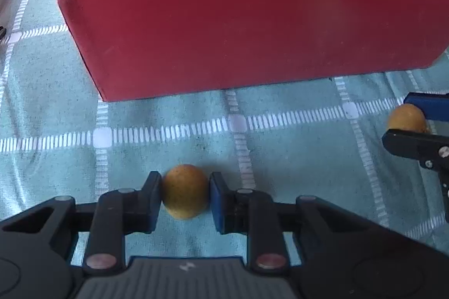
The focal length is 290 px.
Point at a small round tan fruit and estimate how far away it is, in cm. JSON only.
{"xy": [186, 183], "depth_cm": 14.1}
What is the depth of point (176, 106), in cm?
19.3
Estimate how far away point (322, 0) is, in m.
0.130
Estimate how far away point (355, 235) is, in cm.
6.2
